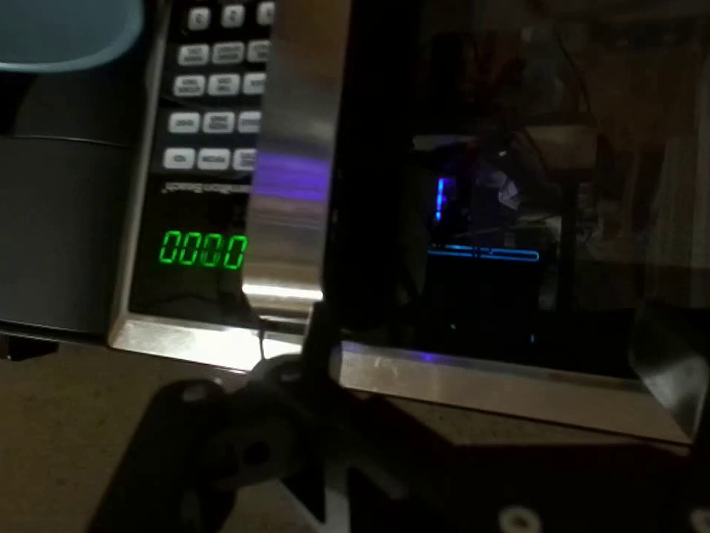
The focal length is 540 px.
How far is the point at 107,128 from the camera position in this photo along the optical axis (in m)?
0.373

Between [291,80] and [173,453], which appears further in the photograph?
[291,80]

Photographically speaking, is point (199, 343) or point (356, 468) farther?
point (199, 343)

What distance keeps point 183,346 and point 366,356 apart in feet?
0.290

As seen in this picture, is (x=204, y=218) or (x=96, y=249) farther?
(x=96, y=249)

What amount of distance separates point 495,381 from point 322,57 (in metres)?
0.127

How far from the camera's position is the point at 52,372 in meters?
0.747

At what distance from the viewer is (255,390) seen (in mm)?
116

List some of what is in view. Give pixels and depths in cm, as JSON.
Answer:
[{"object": "silver door handle", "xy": [293, 170], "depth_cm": 18.4}]

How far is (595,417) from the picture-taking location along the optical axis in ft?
0.575

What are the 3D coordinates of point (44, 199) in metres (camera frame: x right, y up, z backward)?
(-0.210, 0.045, -0.383)

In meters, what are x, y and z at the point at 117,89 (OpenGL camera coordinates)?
(-0.156, 0.117, -0.369)

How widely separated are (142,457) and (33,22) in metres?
0.325

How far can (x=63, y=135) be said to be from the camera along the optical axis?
1.244 feet

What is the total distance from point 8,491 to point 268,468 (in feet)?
2.647

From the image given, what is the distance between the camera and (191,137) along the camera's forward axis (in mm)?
252

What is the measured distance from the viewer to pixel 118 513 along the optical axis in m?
0.080

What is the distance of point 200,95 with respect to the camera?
0.253 m
